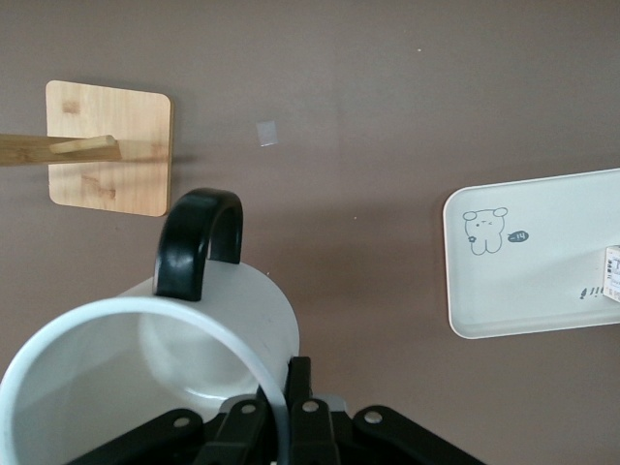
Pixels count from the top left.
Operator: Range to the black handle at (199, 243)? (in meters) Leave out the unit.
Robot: 0.122
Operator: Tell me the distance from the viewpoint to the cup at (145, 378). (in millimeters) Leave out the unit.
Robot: 187
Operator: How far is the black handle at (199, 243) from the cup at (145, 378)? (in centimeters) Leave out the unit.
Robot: 10.6
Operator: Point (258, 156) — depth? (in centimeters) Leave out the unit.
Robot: 49.8
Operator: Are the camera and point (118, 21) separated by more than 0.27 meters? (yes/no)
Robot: Yes.
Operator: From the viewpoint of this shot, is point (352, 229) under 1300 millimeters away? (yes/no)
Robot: Yes.
